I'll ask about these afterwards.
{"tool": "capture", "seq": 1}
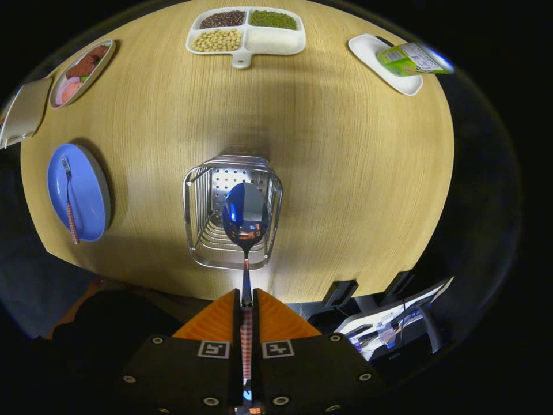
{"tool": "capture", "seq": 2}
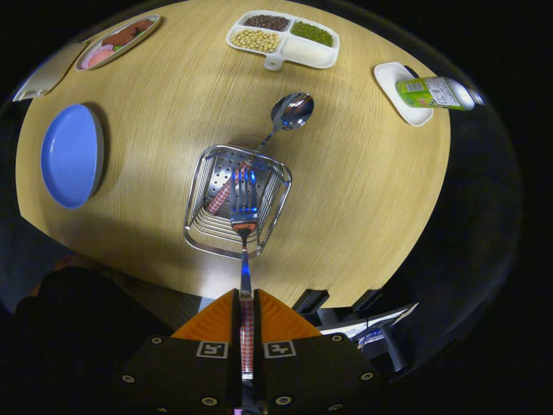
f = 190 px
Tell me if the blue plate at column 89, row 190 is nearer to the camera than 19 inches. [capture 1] yes
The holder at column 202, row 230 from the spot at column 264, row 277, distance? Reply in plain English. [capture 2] The distance from the holder at column 202, row 230 to the spot at column 264, row 277 is 5.7 inches.
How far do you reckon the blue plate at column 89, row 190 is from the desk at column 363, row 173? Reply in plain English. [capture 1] The estimated distance from the desk at column 363, row 173 to the blue plate at column 89, row 190 is 17.4 inches.
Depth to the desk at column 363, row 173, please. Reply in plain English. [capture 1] The distance from the camera to the desk at column 363, row 173 is 9.5 inches.
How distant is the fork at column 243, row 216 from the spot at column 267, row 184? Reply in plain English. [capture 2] As the crow flies, the spot at column 267, row 184 to the fork at column 243, row 216 is 3.9 inches.
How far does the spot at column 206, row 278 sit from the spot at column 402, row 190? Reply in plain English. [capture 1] The direct distance between the spot at column 402, row 190 and the spot at column 206, row 278 works out to 14.9 inches.
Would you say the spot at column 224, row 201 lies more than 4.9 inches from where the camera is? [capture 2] yes
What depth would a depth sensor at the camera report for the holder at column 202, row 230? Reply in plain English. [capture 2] The camera's distance to the holder at column 202, row 230 comes out to 10.1 inches.
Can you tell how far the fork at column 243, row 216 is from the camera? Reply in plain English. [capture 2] The fork at column 243, row 216 sits 6.0 inches from the camera.
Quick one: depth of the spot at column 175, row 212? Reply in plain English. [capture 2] The scene depth at the spot at column 175, row 212 is 9.6 inches.
